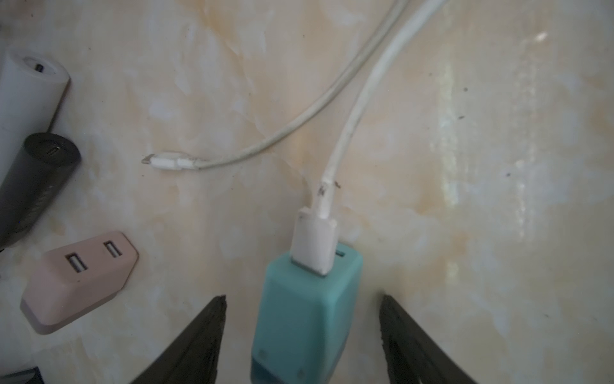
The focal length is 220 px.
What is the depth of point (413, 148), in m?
0.086
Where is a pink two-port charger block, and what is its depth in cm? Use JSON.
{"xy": [79, 282], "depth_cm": 12.2}
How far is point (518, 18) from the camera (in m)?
0.071
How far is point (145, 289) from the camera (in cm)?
15.0
